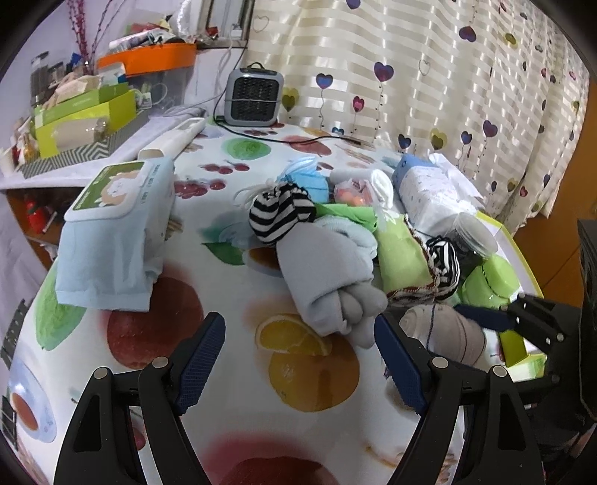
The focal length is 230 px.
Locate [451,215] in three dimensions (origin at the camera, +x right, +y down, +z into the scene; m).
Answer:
(0.196, -0.048, 0.244)

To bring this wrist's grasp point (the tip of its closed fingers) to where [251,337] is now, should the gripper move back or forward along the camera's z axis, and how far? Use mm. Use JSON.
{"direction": "forward", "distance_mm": 20}

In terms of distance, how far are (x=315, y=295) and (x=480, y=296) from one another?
7.59 inches

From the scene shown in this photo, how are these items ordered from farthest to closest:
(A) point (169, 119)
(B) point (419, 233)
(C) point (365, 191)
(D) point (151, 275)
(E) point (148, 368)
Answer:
(A) point (169, 119)
(B) point (419, 233)
(C) point (365, 191)
(D) point (151, 275)
(E) point (148, 368)

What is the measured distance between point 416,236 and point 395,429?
175mm

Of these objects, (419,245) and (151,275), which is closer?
(151,275)

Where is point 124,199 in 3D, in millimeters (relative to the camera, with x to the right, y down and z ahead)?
(-123, -39, 126)

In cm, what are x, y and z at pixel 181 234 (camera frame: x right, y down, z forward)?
(-11.1, -1.8, 19.9)

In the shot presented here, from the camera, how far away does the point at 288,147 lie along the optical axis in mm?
380

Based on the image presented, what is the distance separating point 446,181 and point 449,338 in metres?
0.23

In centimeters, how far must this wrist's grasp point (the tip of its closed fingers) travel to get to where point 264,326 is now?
4.0

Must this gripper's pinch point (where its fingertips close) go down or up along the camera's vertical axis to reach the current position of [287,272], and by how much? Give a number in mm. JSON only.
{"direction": "up", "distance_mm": 22}

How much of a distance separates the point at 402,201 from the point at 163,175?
321 mm

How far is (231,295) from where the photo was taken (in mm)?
169

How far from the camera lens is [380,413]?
0.408 ft

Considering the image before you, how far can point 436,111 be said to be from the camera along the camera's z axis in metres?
0.52

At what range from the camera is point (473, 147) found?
1.917 feet

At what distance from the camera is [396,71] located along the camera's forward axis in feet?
1.52

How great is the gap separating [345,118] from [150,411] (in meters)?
0.69

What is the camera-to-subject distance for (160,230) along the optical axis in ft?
0.52

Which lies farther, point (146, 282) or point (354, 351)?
point (354, 351)

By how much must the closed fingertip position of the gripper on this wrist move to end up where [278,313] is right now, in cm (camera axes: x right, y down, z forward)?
(-1.4, 1.0, 3.6)

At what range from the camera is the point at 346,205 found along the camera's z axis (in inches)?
7.60

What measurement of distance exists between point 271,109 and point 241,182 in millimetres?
255

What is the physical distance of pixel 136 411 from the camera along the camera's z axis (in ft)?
0.30

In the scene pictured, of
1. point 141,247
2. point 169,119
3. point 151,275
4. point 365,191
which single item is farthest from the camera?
point 169,119

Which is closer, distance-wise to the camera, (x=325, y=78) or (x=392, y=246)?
(x=392, y=246)
